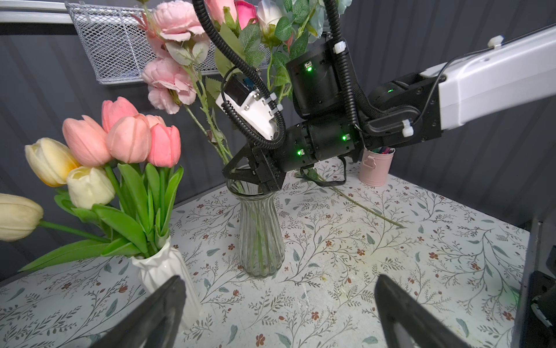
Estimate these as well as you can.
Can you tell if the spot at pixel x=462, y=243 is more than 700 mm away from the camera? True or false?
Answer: False
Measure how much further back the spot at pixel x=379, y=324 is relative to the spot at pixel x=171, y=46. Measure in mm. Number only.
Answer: 114
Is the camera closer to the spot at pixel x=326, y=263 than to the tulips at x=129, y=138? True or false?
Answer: False
